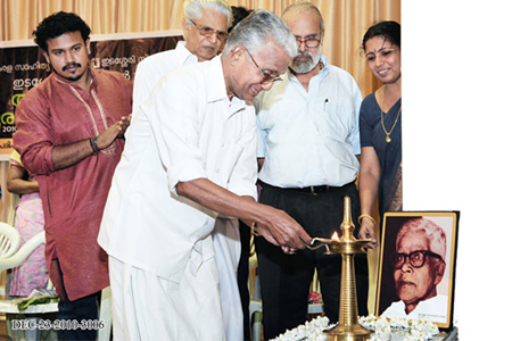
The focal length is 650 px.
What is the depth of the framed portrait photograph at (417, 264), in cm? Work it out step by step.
Edge pixels: (448, 211), (441, 330)
Physical span ≈ 31.7 cm
Span in the image = √((448 − 441)² + (330 − 211)²) = 119 px
Distance = focal length × physical span / span in the image = 650 × 31.7 / 119 = 173.2 cm
